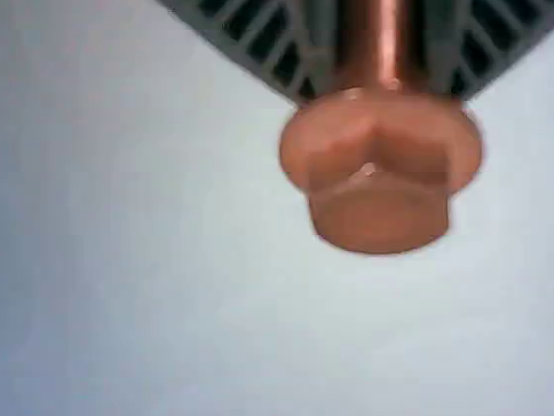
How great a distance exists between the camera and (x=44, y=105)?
286mm

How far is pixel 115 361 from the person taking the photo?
0.298 m

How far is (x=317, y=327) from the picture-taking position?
306mm

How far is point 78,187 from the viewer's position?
291mm

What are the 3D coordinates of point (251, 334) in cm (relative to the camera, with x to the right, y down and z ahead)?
(-1.7, 8.6, 30.3)

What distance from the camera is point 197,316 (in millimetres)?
300

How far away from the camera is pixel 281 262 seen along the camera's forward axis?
30.1 centimetres

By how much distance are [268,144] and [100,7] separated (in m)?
0.140

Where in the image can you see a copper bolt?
[380, 174]

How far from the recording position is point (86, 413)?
0.299 metres

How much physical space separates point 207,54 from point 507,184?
8.58 inches

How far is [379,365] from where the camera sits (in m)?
0.310

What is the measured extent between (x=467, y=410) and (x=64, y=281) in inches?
11.36

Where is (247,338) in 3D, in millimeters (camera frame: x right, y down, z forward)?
(-20, 88, 303)

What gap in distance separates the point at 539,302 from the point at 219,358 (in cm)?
22.2
